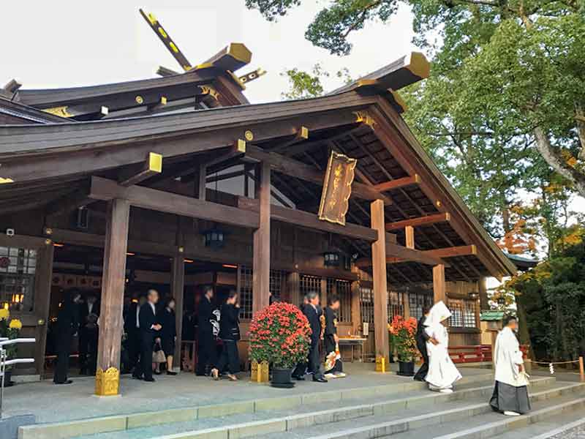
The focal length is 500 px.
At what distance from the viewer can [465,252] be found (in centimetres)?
1298

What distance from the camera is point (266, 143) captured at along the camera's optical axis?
9273mm

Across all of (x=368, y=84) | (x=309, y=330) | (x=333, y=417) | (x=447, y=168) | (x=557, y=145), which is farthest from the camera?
(x=447, y=168)

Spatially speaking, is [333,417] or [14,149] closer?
[14,149]

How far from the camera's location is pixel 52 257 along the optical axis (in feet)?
28.2

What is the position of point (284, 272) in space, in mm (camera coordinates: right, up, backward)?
(-207, -1307, -12281)

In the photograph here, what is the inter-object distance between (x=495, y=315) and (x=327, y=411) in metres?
8.14

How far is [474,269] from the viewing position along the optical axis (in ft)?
46.4

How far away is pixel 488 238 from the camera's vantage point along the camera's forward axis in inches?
514

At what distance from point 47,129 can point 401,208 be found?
9.08 metres

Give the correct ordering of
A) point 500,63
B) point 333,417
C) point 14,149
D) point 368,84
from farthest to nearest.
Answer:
point 500,63
point 368,84
point 333,417
point 14,149

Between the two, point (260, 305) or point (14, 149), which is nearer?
point (14, 149)

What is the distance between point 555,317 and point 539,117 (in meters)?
9.10

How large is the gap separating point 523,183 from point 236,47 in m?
13.6

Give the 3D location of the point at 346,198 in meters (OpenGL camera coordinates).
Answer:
(1.15, 0.44, -10.54)

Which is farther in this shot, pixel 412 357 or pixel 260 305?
pixel 412 357

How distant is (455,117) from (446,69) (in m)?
4.31

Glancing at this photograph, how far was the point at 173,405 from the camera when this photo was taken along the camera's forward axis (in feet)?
19.5

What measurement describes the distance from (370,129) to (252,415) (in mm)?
6403

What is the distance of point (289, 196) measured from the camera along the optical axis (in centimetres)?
1241

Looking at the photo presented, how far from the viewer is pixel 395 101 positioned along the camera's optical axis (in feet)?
34.0

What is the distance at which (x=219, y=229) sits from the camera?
1020 cm

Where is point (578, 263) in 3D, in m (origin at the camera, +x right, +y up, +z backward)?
(9.96, -1.54, -17.38)
